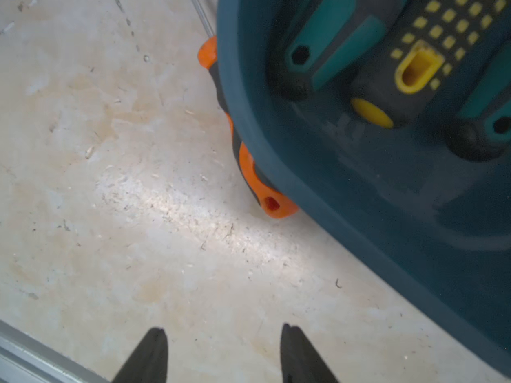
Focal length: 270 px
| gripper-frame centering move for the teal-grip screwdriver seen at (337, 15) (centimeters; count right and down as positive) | (3.6, -9.1) |
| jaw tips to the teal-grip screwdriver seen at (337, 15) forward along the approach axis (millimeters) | 40 |
